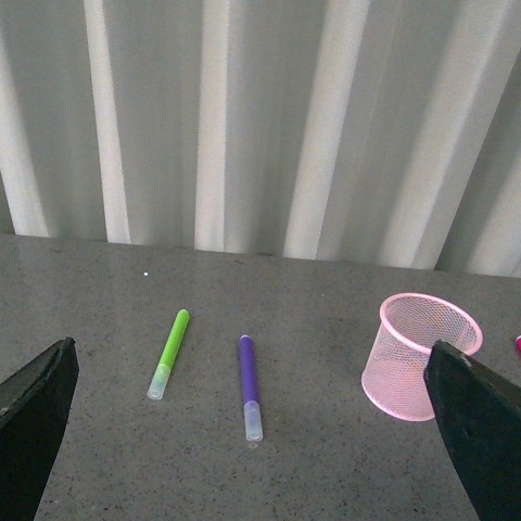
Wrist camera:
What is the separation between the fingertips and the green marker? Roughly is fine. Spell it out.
Thirty-six centimetres.
